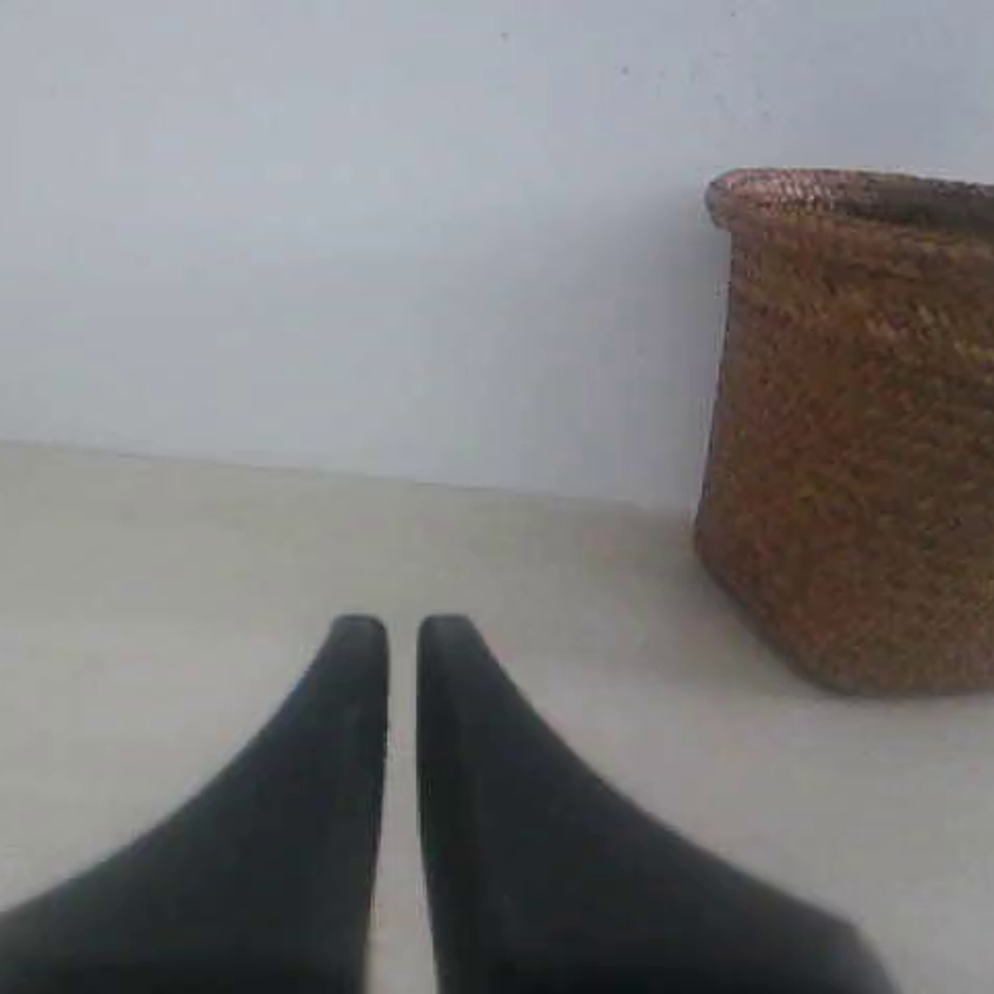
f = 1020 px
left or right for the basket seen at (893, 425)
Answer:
Hmm, right.
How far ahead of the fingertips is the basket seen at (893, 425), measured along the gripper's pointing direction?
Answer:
About 31.9 centimetres.
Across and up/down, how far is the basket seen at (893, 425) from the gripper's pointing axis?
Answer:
Move 20.6 centimetres to the right and 7.4 centimetres down.
